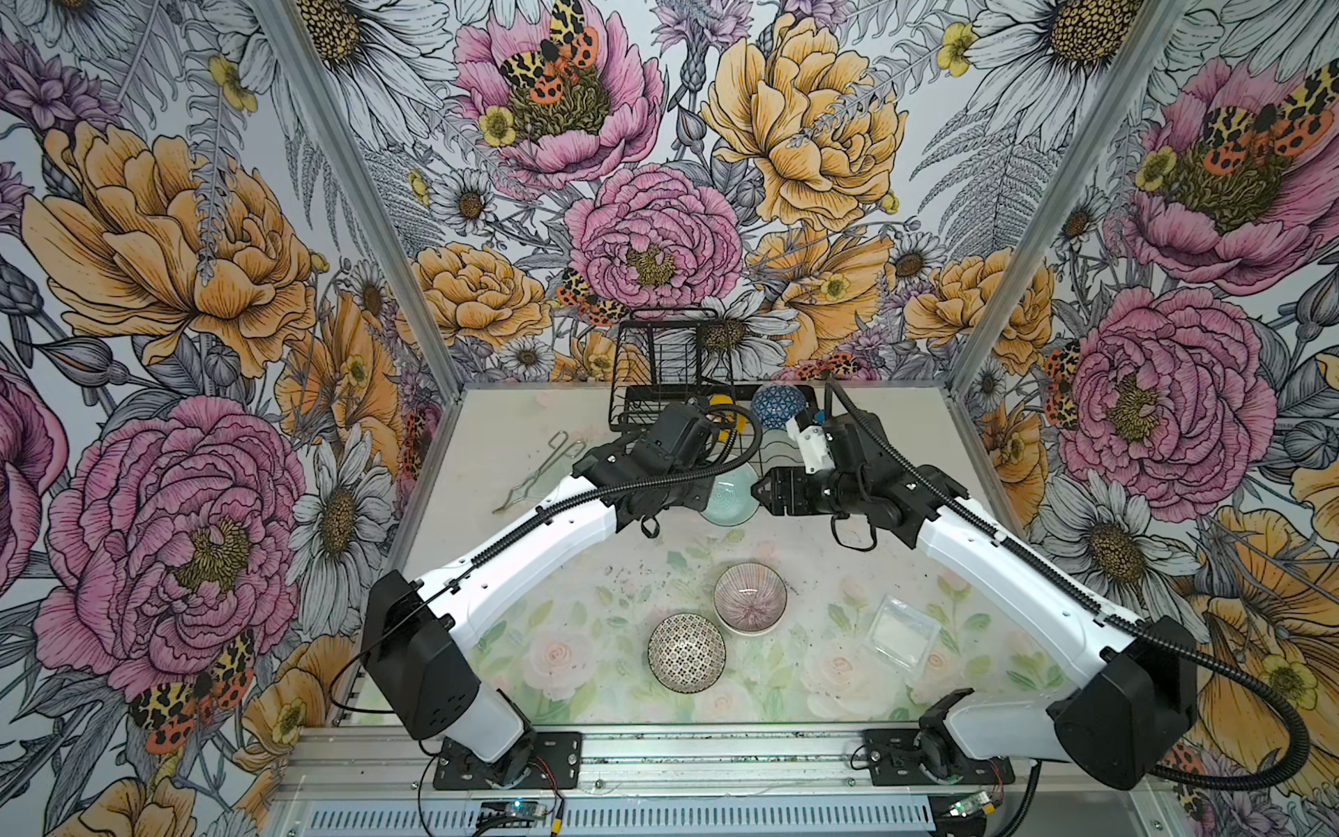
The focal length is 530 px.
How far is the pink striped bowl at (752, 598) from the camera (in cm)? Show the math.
Edges: (720, 614), (783, 583)
True size: about 11.4 cm
Apparent size = sqrt((783 - 720)^2 + (614 - 583)^2) = 70 px
Distance from the camera = focal length * true size / apparent size = 530 * 11.4 / 70 = 86.3 cm
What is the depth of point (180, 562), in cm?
59.6
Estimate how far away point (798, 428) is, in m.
0.743
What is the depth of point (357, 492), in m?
0.919
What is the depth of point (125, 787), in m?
0.541
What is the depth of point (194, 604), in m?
0.614
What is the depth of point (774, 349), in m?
1.208
